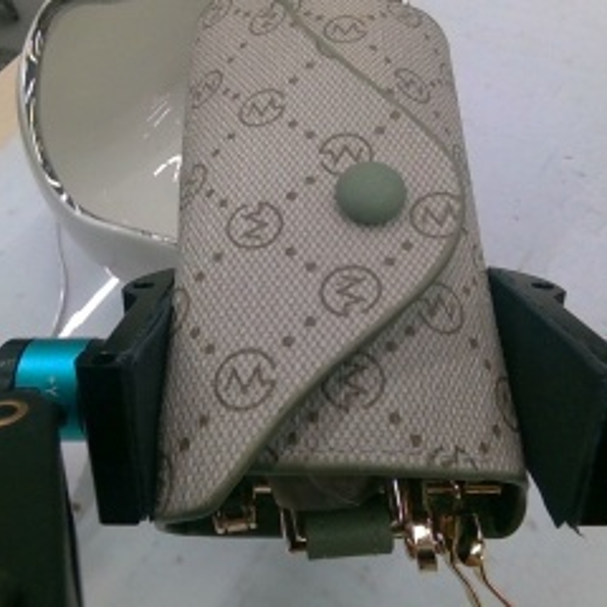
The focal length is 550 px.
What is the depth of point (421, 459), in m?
0.078
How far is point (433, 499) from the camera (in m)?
0.082
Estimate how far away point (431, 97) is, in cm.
10.7
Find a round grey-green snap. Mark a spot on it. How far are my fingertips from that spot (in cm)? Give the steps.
Where the fingertips would meet: at (335, 339), depth ≈ 11.4 cm
Round grey-green snap: at (373, 190), depth ≈ 8.9 cm
Ahead = object depth − fingertip depth = 8.9 − 11.4 = -2.5 cm
Right of the fingertips ≈ 0.4 cm
Down from the fingertips ≈ -2.6 cm
Straight-line distance = √(ahead² + right² + down²) = √((-2.5)² + 0.4² + (-2.6)²) = 3.6 cm
